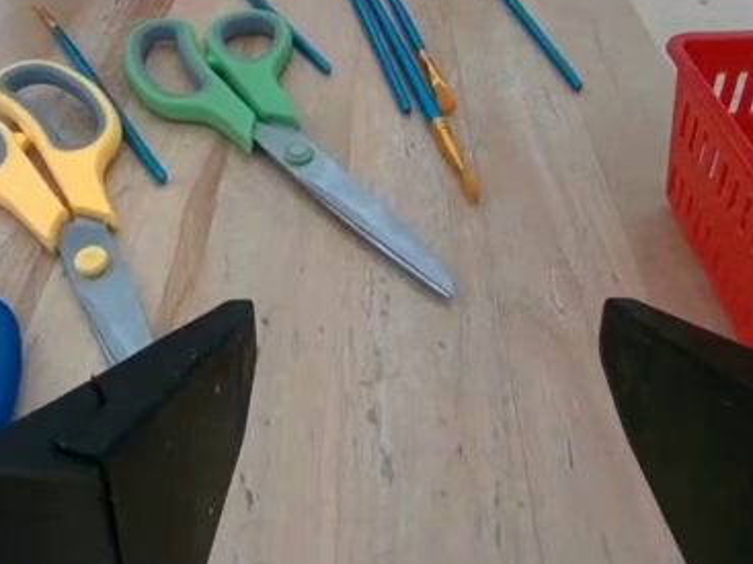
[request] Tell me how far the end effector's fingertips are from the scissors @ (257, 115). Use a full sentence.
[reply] The separation between the fingertips and the scissors @ (257, 115) measures 6.7 inches.
